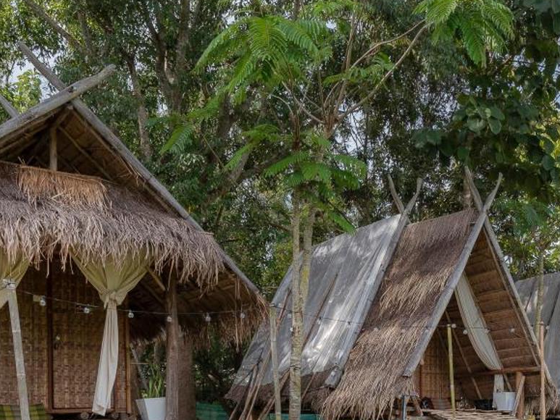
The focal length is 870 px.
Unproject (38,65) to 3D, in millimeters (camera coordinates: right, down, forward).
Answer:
(-2068, -1237, 8196)

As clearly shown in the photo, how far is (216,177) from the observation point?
11.9 m

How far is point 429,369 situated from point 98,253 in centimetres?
521

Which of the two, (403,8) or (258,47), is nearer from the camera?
(258,47)

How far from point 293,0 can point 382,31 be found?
1.19 m

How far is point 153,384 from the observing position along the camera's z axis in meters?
13.0

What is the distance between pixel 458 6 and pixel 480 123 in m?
2.73

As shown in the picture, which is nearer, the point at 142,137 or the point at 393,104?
the point at 142,137

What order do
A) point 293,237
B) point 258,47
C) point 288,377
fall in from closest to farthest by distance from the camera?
point 258,47 → point 293,237 → point 288,377

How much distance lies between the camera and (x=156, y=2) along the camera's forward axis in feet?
38.8

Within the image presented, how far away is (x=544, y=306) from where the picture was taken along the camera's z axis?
45.2ft

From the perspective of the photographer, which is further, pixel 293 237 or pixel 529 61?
pixel 529 61

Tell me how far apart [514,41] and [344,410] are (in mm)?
5019

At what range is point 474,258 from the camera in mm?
10557

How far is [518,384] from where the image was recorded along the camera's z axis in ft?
35.3

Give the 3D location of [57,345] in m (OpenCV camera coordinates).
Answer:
(-2.11, 1.33, 8.77)

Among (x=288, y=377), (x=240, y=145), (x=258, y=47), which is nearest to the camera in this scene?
(x=258, y=47)

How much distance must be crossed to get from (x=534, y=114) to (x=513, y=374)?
10.9 ft

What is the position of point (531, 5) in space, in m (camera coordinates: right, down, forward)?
(2.91, -2.36, 10.02)

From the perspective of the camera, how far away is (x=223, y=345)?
15846 mm

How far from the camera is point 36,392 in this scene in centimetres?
851

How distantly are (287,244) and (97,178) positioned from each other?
756 cm

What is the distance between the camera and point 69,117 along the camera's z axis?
8262mm
